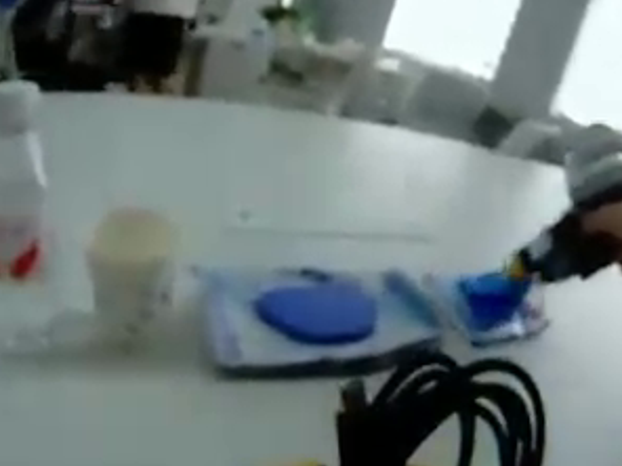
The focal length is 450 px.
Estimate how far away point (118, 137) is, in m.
0.60
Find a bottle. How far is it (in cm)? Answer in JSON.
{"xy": [9, 179], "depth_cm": 18.7}
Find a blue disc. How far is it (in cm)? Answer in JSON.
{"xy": [318, 311], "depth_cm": 36.4}
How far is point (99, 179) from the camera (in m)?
0.47
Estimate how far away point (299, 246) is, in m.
0.47
